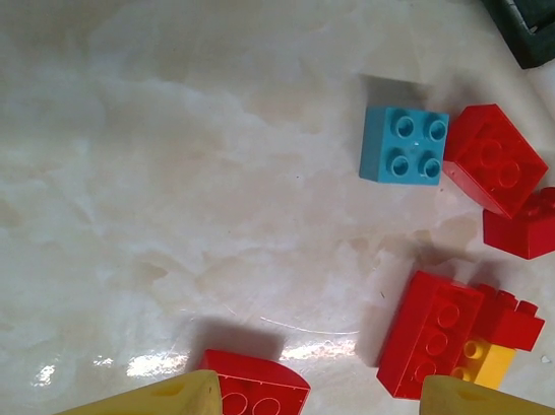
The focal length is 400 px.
### Measured only along the gripper's pointing direction, how far away from the fingertips is the blue brick seen at (403,149), in cm?
10.3

### How far in the gripper's pointing direction does the red lego seen at (493,164) lie beyond the fingertips, in cm?
11.6

### I need to center on the blue brick seen at (403,149). Shift left or right?
right

